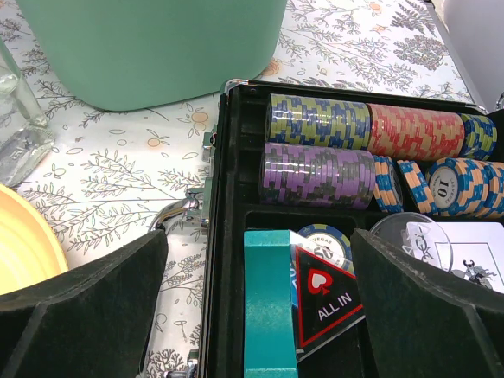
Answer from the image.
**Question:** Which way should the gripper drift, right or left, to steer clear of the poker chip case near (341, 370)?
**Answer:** left

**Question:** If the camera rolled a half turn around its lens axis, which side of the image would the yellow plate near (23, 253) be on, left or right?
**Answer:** right

